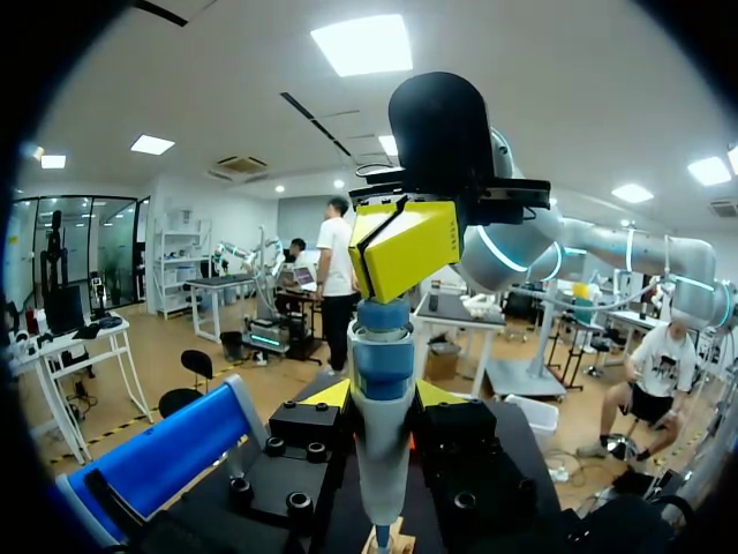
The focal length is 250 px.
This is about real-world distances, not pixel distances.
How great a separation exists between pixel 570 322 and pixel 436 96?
263.0 centimetres

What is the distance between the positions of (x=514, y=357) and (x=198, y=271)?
5.701 meters

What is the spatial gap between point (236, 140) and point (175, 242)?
7.732 feet

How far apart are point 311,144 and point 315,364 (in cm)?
278.2

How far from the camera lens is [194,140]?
199.4cm

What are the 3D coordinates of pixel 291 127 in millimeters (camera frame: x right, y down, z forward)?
(-1037, -1866, 2261)

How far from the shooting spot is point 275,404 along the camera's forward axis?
64.76 inches

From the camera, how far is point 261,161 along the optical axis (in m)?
3.209

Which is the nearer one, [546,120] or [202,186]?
[546,120]

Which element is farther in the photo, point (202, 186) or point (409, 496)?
point (202, 186)

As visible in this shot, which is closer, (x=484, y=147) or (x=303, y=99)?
(x=484, y=147)

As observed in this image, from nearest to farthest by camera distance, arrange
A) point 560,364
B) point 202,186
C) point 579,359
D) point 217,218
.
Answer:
1. point 579,359
2. point 560,364
3. point 202,186
4. point 217,218

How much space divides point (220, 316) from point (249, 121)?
3.115 metres

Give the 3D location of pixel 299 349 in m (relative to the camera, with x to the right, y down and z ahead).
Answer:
(-0.931, 0.697, 2.645)

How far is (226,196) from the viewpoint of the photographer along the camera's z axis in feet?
14.164

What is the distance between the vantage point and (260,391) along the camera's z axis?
1777 millimetres

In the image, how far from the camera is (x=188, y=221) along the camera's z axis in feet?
10.847

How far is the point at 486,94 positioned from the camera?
1425 millimetres

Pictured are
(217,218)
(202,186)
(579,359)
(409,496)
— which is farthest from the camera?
(217,218)

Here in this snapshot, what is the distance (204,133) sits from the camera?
75.44 inches

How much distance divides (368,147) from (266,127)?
4.574ft

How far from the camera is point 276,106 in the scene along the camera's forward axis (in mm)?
1752

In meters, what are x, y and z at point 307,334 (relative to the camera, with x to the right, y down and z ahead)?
(-0.936, 0.587, 3.007)
